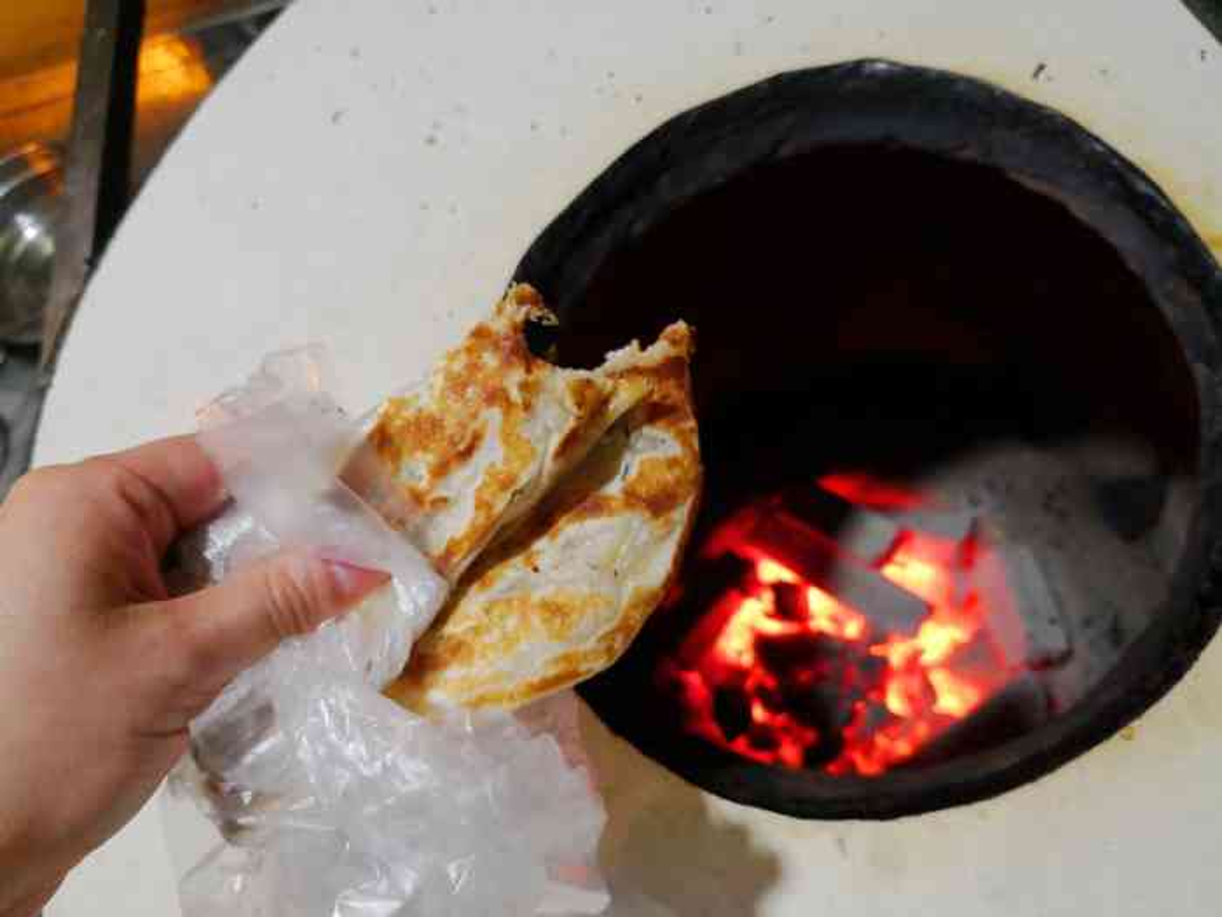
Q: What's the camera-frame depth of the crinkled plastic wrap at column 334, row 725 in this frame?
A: Approximately 18.1 in.
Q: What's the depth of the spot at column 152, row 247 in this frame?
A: Approximately 25.0 in.
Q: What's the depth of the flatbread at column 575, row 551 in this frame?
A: Approximately 19.3 in.
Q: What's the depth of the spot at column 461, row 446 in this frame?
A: Approximately 19.3 in.
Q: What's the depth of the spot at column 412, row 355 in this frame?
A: Approximately 23.3 in.
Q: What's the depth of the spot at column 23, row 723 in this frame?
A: Approximately 17.5 in.
